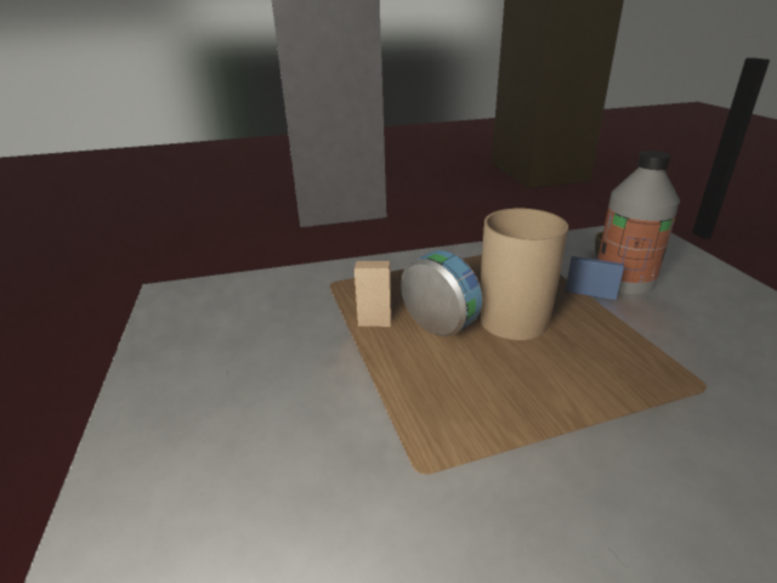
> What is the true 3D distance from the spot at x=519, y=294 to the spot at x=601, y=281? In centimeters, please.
14.5 cm
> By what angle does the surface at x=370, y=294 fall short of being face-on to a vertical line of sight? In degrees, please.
90 deg
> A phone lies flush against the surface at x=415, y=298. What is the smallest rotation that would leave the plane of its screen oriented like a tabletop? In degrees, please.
90 deg
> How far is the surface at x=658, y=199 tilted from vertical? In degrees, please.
36 deg
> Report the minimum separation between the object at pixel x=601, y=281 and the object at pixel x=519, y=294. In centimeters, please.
5.4 cm
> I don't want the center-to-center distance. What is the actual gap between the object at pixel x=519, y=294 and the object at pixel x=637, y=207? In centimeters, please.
10.3 cm
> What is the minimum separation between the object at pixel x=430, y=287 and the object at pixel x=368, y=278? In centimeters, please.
1.1 cm
